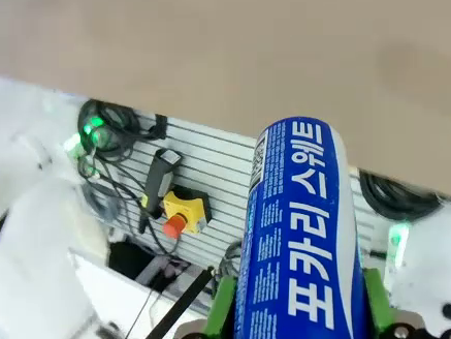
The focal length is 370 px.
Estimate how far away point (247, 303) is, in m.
0.106
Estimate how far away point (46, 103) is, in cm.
73.0
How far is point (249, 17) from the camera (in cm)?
35.5
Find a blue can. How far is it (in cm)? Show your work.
Location: (302, 240)
Endpoints: (240, 257), (359, 257)
Apparent size = 359 − 240 = 119 px
True size ≈ 3.9 cm
Depth = focal length × true size ÷ apparent size = 370 × 3.9 ÷ 119 = 12.1 cm
